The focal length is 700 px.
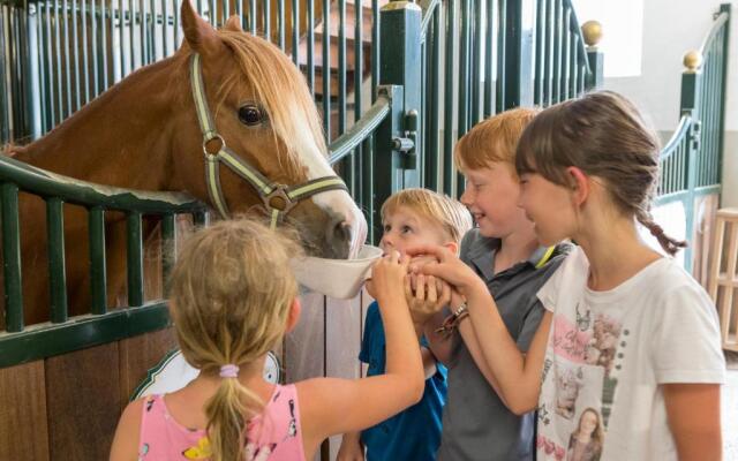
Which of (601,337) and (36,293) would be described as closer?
(601,337)

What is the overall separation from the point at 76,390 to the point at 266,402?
378 mm

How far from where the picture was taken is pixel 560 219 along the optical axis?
84 cm

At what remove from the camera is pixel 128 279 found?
1064 mm

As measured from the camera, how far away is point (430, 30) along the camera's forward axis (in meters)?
2.00

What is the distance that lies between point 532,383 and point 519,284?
165mm

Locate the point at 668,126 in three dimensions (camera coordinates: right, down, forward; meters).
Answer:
(1.86, -0.65, 4.36)

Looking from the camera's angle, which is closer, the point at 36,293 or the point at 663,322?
the point at 663,322

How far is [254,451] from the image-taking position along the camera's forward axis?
0.74 metres

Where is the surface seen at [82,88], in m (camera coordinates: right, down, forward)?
(-1.51, -0.75, 3.71)

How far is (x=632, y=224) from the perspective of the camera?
841 mm

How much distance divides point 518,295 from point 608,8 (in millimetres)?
4117

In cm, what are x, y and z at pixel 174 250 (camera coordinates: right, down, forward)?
(-30, 3, 110)

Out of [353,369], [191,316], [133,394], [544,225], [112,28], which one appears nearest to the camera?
[191,316]

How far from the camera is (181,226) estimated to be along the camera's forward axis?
4.29ft

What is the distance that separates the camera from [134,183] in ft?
4.07

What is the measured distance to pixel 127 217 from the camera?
3.48ft

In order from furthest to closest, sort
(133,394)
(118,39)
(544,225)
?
(118,39)
(133,394)
(544,225)

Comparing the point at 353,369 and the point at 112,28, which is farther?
the point at 112,28

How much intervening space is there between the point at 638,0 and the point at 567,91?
2.27 metres

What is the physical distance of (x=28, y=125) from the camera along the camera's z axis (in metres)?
3.39

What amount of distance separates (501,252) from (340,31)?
101cm

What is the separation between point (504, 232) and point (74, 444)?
27.3 inches
